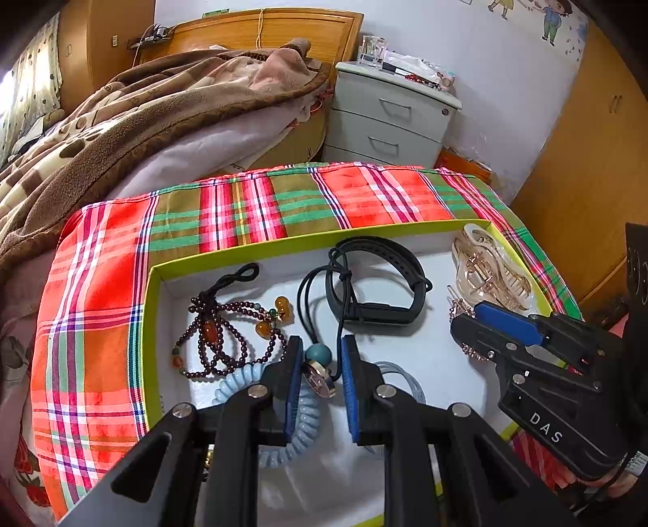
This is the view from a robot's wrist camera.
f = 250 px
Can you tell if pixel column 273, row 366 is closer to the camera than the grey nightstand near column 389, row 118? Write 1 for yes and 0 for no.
1

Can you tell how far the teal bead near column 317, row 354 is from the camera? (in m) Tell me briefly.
The teal bead near column 317, row 354 sits 0.120 metres from the camera.

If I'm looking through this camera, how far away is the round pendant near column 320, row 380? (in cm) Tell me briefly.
The round pendant near column 320, row 380 has a depth from the camera of 11.4 centimetres.

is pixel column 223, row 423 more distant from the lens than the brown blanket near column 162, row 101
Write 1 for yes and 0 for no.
0

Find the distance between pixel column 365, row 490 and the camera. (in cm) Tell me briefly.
In camera coordinates, pixel column 365, row 490 has a depth of 9.2 centimetres.

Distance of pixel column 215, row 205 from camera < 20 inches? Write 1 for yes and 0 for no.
1

